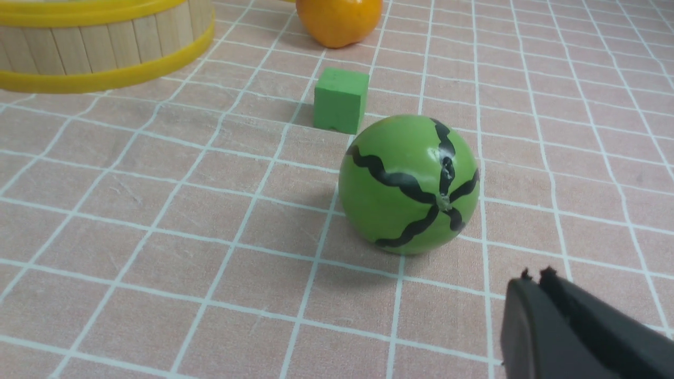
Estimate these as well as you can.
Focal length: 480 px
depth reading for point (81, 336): 22.5 centimetres
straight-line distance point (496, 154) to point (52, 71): 33.2 centimetres
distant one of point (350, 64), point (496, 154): point (350, 64)
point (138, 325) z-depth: 23.1 centimetres
